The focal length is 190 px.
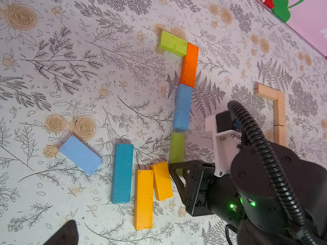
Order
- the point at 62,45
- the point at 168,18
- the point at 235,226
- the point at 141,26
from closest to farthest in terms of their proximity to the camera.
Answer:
the point at 235,226 → the point at 62,45 → the point at 141,26 → the point at 168,18

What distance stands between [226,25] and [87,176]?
1.485ft

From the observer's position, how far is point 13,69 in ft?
0.863

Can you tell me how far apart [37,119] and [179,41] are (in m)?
0.290

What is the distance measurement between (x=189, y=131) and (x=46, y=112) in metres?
0.255

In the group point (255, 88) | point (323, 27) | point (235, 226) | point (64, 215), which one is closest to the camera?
point (235, 226)

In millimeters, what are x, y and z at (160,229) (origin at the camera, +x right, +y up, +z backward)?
(-6, -180, -331)

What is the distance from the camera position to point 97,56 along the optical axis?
31.9cm

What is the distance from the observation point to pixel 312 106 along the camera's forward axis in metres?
0.598

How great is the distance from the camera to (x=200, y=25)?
0.432 metres

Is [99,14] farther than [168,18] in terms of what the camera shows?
No

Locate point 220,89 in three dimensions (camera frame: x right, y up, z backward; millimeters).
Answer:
(132, 71, -434)

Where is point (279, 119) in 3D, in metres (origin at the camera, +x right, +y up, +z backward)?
(0.307, 0.006, -0.496)

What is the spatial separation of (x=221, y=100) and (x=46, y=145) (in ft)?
1.166

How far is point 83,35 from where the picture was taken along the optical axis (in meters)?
0.313

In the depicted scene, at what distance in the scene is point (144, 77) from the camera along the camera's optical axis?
13.90 inches

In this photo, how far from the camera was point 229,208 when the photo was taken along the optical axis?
0.763 feet

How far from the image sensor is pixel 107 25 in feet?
1.095

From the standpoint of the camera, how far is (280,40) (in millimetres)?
567

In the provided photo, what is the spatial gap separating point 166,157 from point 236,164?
0.602 feet

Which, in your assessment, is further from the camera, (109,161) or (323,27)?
(323,27)

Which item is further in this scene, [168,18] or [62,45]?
[168,18]

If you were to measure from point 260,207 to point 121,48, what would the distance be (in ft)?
1.021
